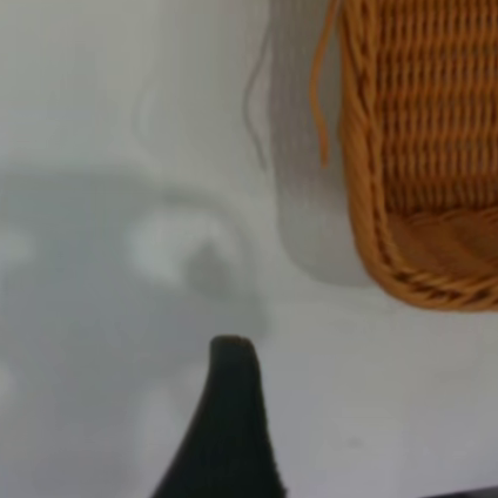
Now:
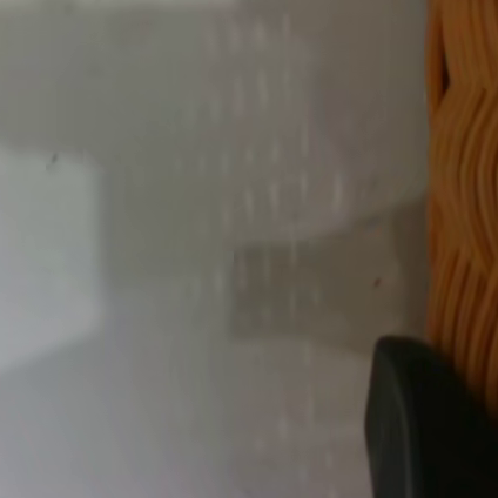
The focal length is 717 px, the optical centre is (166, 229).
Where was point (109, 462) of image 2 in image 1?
[211, 65]
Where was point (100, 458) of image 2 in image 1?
[208, 63]
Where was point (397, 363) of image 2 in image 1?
on the gripper
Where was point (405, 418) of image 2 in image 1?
on the gripper
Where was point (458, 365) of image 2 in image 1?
on the gripper
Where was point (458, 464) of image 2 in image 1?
on the gripper
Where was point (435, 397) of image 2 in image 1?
on the gripper
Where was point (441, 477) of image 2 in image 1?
on the gripper
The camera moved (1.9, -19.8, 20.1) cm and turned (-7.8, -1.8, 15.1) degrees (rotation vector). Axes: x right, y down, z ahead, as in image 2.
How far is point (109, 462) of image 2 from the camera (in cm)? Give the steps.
In image 1: (211, 65)
Lens distortion: small
Without the rotation = (211, 65) rotated by (7.8, 1.8, -15.1) degrees = (176, -50)
Shift in y = -50 - 462 = -512 px
Pixels from centre = -50 - 229 = -279 px
Depth = (focal length · move down - pixels from centre · move ahead) / shift = (717 · (-19.8) - (-279) · 20.1) / (-512) = (-14196.6 - (-5607.9)) / (-512) = -8588.7 / (-512) = 16.8 cm
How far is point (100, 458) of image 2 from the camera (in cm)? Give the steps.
In image 1: (208, 63)
Lens distortion: small
Without the rotation = (208, 63) rotated by (7.8, 1.8, -15.1) degrees = (173, -52)
Shift in y = -52 - 458 = -510 px
Pixels from centre = -52 - 229 = -281 px
Depth = (focal length · move down - pixels from centre · move ahead) / shift = (717 · (-19.8) - (-281) · 20.1) / (-510) = (-14196.6 - (-5648.1)) / (-510) = -8548.5 / (-510) = 16.8 cm
